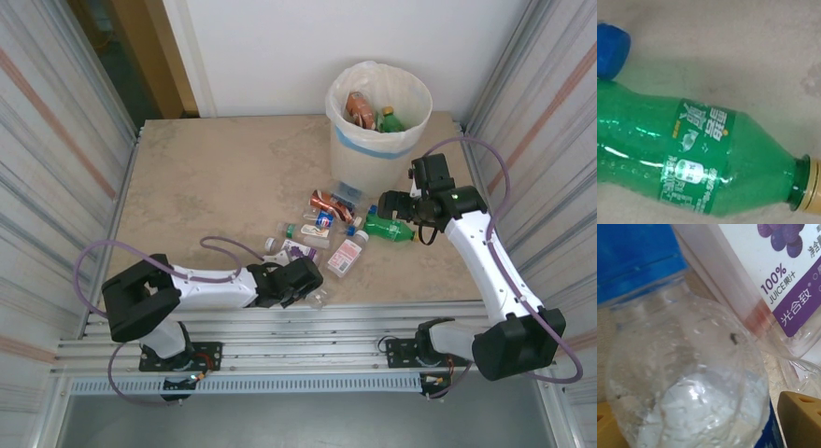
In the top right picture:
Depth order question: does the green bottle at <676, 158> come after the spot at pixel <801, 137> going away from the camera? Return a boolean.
false
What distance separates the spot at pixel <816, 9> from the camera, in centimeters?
The camera is 29.6 cm from the spot at pixel <816, 9>.
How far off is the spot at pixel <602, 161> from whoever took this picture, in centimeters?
Its depth is about 23.1 cm.
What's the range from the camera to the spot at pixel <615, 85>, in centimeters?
Its depth is about 24.8 cm.
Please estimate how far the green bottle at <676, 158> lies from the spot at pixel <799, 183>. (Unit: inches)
Around 2.7 in.
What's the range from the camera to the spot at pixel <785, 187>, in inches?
About 9.4 in.
